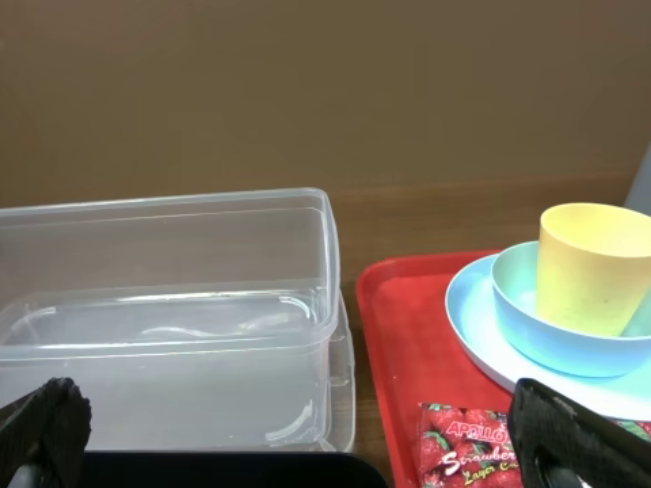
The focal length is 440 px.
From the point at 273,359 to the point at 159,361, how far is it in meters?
0.06

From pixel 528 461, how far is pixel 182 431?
23.3 cm

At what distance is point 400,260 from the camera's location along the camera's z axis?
430 millimetres

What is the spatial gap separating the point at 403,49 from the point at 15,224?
453mm

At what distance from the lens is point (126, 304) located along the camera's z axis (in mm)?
400

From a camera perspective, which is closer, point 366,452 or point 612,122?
point 366,452

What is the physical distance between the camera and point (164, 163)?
1.911 feet

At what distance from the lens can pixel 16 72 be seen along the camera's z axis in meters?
0.51

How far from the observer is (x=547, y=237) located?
308 millimetres

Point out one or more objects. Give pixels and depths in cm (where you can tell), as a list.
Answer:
- cup (604,265): 28.1 cm
- clear tub (124,312)

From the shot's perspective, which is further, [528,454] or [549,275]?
[549,275]

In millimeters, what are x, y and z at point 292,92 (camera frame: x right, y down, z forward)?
(-42, -188, 547)

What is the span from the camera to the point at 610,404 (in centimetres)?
28.7

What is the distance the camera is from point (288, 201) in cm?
34.9

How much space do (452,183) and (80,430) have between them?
0.58m

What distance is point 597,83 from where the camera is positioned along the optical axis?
56.0 cm

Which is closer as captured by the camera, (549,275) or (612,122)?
(549,275)

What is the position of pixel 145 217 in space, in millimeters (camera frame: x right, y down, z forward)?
(-151, -22, 361)
